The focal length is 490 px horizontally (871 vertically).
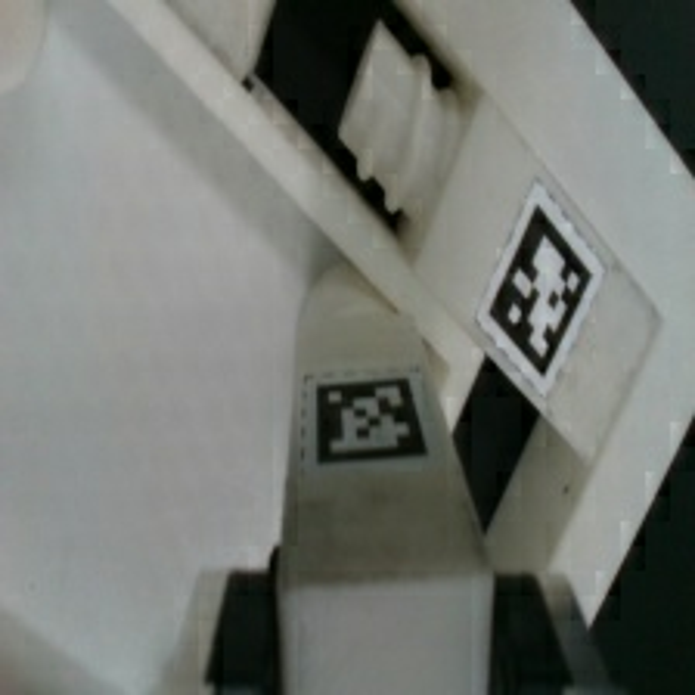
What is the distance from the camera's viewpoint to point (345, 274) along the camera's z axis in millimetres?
141

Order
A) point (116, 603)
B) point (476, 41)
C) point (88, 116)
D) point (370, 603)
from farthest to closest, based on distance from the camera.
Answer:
point (116, 603), point (88, 116), point (476, 41), point (370, 603)

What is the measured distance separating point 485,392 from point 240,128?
0.312ft

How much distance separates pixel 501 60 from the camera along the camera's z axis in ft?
0.380

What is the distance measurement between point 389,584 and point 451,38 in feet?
0.259

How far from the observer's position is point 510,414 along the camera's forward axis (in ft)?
0.548

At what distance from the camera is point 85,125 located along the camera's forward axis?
137mm

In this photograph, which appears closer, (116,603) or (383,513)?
(383,513)

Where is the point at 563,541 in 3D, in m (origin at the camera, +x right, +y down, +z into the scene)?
(0.062, 0.033, 0.146)

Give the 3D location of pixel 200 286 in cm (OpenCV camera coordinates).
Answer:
(-4.6, -0.9, 14.8)

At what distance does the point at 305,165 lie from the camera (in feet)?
0.385

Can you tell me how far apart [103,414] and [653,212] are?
0.525ft

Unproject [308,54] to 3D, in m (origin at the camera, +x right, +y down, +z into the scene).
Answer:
(-0.012, -0.046, 0.140)

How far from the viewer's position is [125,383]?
152 mm

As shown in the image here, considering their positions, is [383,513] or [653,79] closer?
[383,513]

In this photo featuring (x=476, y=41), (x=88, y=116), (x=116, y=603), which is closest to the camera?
(x=476, y=41)

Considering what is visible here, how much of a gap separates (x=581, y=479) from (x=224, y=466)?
0.110 metres

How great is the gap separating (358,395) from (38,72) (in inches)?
4.23

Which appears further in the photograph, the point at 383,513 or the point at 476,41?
the point at 476,41

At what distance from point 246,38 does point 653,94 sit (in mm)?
123

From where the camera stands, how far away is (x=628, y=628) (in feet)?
0.619

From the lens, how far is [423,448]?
3.15 inches

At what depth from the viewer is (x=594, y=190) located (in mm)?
124
